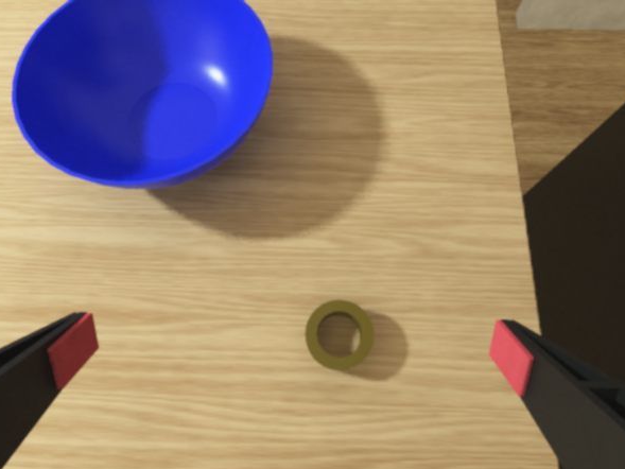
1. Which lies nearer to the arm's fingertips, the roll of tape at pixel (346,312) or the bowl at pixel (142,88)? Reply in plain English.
Should be the roll of tape.
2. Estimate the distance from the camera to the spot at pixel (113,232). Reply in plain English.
It's about 32.5 cm away.
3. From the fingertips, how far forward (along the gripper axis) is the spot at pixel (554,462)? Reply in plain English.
Roughly 11.4 cm.
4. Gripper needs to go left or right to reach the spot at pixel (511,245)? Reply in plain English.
For the spot at pixel (511,245), it's right.
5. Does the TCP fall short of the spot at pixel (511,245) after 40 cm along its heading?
No
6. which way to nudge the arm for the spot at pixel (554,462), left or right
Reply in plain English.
right
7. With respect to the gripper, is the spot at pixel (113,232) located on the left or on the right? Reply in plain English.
Hmm, left.
